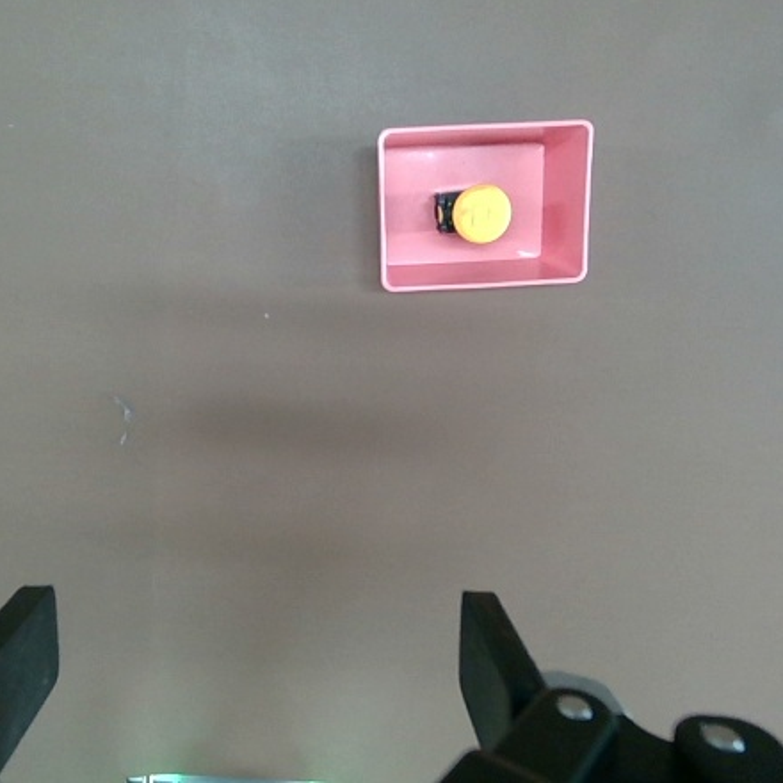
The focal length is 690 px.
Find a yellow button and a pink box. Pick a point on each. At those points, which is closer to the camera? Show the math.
Yellow button: pixel (481, 212), depth ~ 45.4 cm
Pink box: pixel (532, 159), depth ~ 52.5 cm
Comparison: 45.4 < 52.5
Closer: yellow button
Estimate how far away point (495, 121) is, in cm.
52.0
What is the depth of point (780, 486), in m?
0.60
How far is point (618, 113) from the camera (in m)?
0.52
